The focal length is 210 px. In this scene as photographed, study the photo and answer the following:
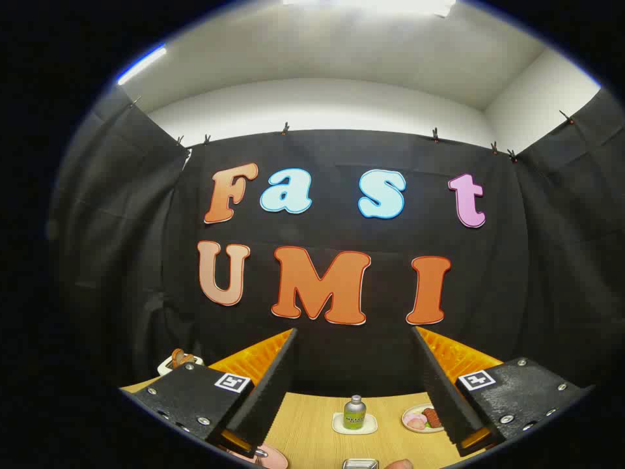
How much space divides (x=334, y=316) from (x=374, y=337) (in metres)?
0.17

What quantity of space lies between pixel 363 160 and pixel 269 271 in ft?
2.15

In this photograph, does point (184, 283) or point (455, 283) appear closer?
point (455, 283)

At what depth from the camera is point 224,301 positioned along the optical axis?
2.698 ft

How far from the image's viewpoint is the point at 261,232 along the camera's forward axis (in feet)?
2.81

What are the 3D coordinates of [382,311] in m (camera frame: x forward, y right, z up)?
(0.670, 0.235, -0.308)

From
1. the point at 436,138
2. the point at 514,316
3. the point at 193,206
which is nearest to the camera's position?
the point at 514,316

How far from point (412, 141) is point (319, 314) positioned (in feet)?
3.20

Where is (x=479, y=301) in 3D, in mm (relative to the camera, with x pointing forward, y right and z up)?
(591, 623, -295)

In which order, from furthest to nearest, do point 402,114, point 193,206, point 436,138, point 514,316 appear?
point 402,114, point 193,206, point 436,138, point 514,316

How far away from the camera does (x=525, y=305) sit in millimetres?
510

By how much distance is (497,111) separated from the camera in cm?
123.4

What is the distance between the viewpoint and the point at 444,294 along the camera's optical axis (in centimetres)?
63.3

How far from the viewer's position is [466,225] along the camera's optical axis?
67.6 centimetres

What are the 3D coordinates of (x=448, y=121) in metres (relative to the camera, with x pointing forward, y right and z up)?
(1.388, 1.161, 1.229)

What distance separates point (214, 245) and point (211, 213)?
0.608ft

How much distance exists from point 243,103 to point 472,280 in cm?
221.5

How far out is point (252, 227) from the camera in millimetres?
875

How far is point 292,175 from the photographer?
0.91 meters

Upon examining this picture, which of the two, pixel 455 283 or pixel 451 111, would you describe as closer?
pixel 455 283

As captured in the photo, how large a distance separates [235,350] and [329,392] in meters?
0.44

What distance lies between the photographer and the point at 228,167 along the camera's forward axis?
1042 millimetres

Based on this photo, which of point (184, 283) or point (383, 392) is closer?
point (383, 392)
